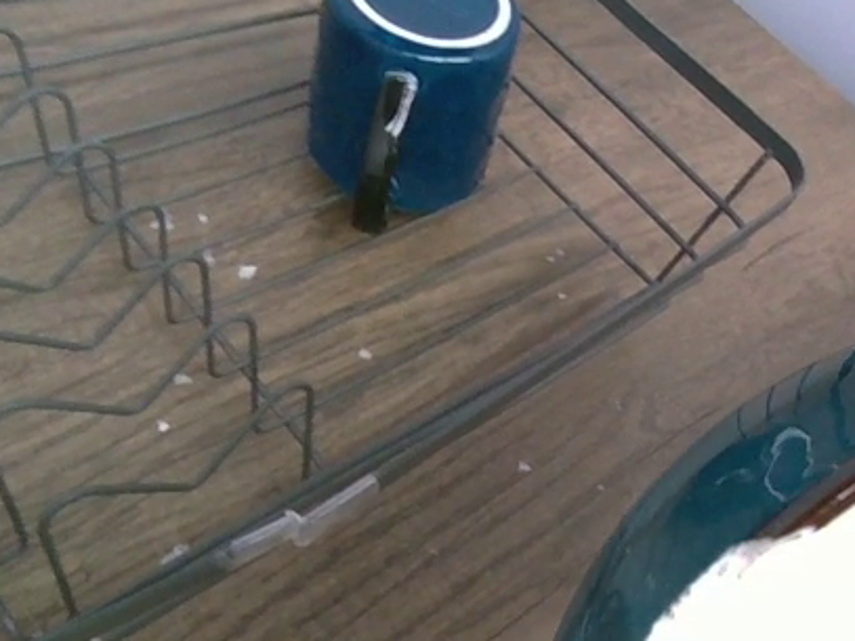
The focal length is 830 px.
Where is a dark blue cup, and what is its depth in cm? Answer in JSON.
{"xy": [421, 24], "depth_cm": 33.2}
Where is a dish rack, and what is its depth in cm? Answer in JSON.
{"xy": [150, 368], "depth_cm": 32.9}
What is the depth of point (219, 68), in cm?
43.3
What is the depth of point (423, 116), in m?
0.34
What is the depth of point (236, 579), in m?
0.29
